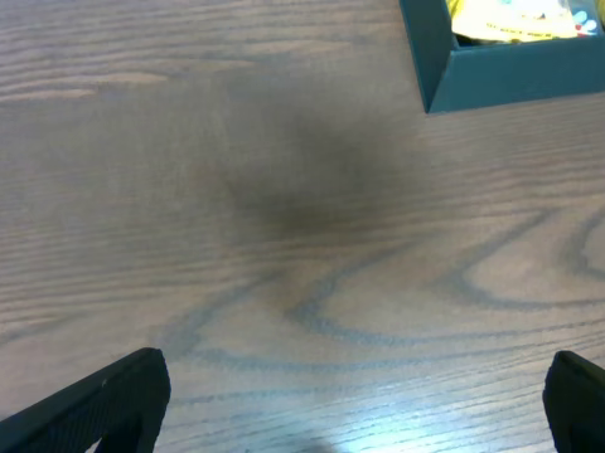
Prompt: In the wrist camera image, what side-to-side and up-down translation aligns the tool tip with the small blue box at pixel (472, 76)?
A: left: 84 mm / up: 41 mm
B: right: 84 mm / down: 41 mm
C: right: 84 mm / up: 41 mm
D: left: 84 mm / down: 41 mm
Response: C

Prompt: 100 mm forward along the gripper axis — would that still leave it short of the small blue box at pixel (472, 76)?
A: No
B: Yes
Response: B

